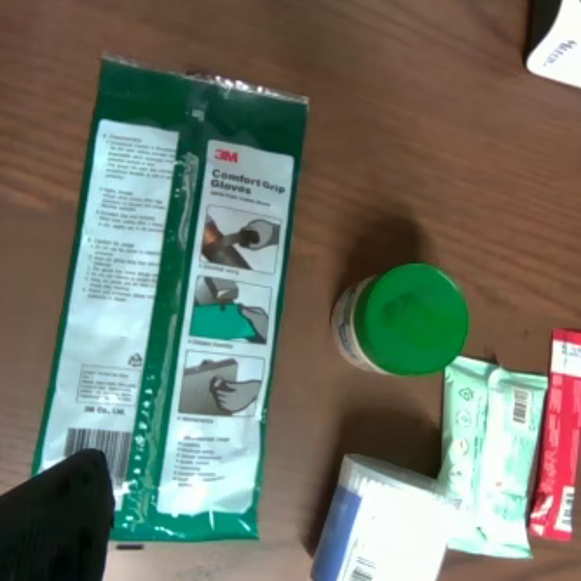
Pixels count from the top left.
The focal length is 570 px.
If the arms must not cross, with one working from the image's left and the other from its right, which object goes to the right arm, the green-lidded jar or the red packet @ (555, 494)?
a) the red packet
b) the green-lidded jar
a)
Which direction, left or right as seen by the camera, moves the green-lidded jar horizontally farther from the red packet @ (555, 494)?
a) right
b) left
b)
